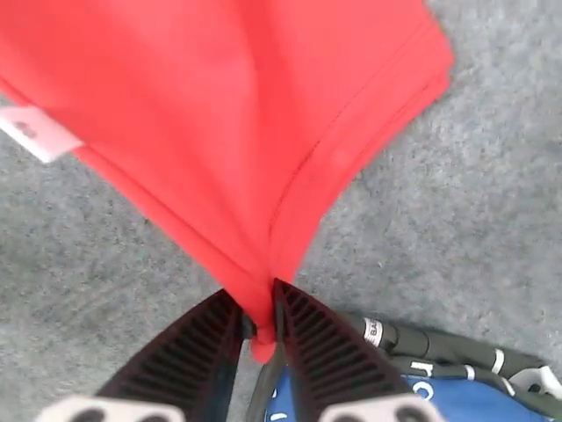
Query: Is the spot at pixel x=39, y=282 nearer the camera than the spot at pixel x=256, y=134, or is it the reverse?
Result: the spot at pixel x=256, y=134
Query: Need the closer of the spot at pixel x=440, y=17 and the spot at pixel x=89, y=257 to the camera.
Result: the spot at pixel x=440, y=17
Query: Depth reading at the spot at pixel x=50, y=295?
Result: 8.8 inches
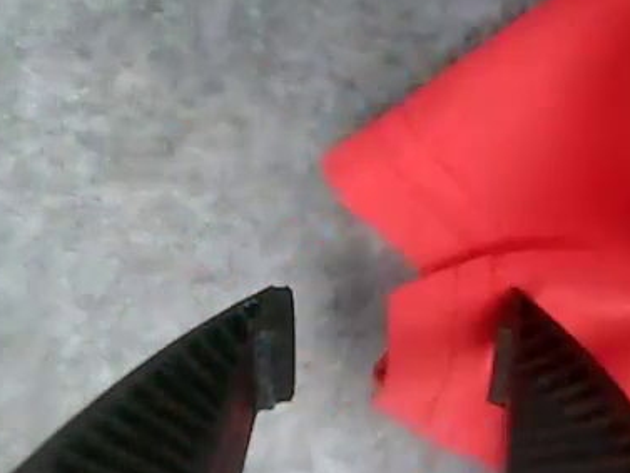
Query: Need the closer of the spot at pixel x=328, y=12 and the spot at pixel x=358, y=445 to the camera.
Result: the spot at pixel x=328, y=12
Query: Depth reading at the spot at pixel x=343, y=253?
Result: 5.6 inches
